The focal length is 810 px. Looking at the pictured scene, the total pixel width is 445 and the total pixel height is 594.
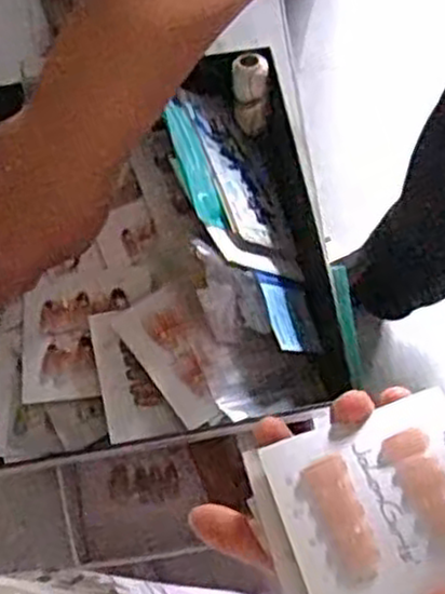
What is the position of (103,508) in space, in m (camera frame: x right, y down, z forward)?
(-0.077, 0.136, 0.521)

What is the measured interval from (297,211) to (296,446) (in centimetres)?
21.2

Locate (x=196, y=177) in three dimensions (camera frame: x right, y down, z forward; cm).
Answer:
(-1.5, -6.9, 46.5)

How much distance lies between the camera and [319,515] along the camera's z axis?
318 mm

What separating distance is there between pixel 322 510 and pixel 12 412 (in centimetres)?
23.1

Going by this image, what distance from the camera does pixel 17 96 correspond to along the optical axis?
0.488 meters

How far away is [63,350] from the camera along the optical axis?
19.07 inches

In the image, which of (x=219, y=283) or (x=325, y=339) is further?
(x=325, y=339)

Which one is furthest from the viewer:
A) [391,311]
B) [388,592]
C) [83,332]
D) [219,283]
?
[391,311]

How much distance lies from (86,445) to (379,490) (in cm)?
21.6

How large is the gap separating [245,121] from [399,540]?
292mm

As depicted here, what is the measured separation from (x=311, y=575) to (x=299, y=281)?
8.79 inches

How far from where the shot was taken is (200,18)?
36.6cm

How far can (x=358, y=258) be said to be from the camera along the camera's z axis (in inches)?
47.00

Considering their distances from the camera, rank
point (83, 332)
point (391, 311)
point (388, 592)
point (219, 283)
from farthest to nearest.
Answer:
point (391, 311)
point (83, 332)
point (219, 283)
point (388, 592)

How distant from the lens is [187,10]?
35.7cm

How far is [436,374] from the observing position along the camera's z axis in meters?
1.311

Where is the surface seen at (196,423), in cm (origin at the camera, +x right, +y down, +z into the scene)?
(-1.5, 7.1, 45.3)

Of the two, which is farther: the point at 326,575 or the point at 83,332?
the point at 83,332

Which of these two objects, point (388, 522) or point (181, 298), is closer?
point (388, 522)

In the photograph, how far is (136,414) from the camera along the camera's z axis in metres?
0.455

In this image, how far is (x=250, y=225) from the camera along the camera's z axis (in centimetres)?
47.2
